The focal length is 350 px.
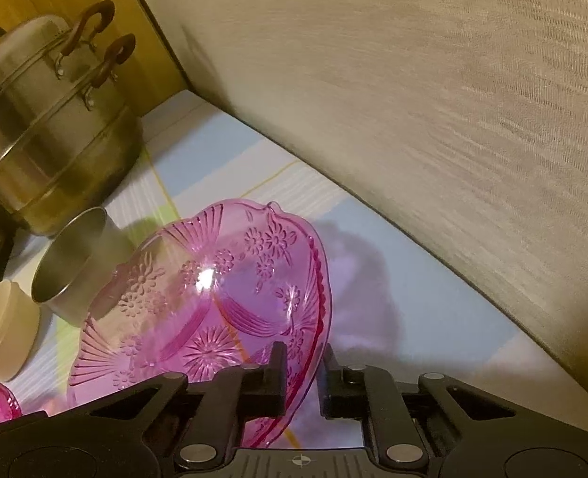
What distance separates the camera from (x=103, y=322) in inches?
8.72

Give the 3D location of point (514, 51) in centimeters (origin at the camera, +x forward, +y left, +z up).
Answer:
(7.8, -6.4, 5.7)

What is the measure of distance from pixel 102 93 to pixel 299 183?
0.308 m

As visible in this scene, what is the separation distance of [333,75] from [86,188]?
366mm

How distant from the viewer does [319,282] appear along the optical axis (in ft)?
0.500

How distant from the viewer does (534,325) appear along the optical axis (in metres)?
0.144

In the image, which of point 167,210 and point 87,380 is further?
point 167,210

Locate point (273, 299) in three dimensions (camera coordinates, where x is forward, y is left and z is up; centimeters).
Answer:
(19.0, 1.1, -3.3)

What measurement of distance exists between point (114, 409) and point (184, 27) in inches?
18.82

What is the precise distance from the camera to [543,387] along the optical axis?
0.123m

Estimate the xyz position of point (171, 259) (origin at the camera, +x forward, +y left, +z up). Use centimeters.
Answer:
(24.5, 8.9, -1.4)

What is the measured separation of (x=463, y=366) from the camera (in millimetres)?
148

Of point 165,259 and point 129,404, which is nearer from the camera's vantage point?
point 129,404

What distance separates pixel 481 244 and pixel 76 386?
0.233 meters

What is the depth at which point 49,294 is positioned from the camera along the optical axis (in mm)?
289

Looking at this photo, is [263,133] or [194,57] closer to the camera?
[263,133]

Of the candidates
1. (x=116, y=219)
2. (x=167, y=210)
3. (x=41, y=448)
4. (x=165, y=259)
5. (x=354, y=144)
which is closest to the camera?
(x=41, y=448)

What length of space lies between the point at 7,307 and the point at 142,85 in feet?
1.585

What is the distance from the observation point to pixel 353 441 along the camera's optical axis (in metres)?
0.145

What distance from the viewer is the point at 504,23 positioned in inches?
2.93

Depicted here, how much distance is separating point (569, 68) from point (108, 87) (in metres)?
0.484

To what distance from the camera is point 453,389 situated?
0.251ft

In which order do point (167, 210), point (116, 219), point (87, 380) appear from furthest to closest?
1. point (116, 219)
2. point (167, 210)
3. point (87, 380)
